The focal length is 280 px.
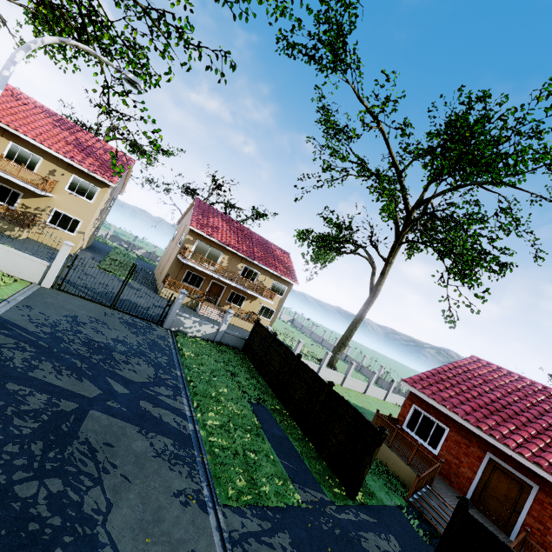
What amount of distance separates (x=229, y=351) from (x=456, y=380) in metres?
13.3

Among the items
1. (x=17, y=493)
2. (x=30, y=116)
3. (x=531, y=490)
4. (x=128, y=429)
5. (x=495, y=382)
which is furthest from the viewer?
(x=30, y=116)

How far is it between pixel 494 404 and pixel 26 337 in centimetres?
1967

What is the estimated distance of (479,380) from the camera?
15.3 meters

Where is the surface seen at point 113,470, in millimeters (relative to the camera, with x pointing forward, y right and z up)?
(6293, -3676, -4404)

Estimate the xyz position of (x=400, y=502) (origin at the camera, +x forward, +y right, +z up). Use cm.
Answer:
(1055, 471, -861)

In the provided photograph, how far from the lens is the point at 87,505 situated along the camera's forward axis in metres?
5.34

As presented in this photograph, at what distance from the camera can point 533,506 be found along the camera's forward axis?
10.3 m

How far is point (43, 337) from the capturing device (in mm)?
9823

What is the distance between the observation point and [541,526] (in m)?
9.96

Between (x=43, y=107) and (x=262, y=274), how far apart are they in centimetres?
2409

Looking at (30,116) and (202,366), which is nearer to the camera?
(202,366)

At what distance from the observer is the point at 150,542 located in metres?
5.28

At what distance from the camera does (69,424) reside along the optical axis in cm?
688

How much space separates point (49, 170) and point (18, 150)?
6.85 feet

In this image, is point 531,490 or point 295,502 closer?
point 295,502

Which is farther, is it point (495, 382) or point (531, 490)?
point (495, 382)

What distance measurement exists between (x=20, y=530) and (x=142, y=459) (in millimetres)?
2665

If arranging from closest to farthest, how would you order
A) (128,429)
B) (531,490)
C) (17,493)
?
(17,493) → (128,429) → (531,490)

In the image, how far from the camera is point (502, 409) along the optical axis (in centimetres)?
1310

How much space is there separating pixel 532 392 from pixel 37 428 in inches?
808

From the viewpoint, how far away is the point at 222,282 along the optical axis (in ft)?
94.1

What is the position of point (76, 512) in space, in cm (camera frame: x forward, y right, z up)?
(513, -368, -436)
